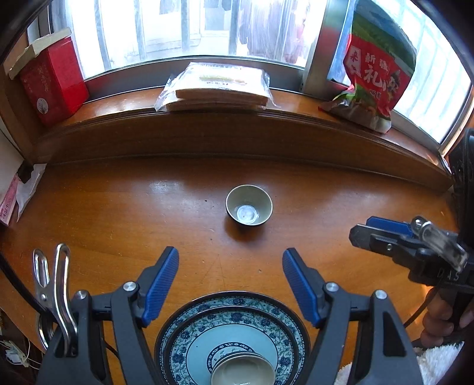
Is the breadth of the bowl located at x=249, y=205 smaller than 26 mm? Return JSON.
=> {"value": false}
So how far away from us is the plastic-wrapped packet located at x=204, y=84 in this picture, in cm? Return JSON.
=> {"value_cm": 21.3}
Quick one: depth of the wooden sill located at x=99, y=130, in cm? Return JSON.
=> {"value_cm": 24.8}
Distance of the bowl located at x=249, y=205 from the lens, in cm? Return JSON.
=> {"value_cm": 25.7}
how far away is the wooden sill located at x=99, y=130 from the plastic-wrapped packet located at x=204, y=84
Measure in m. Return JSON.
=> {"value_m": 0.206}
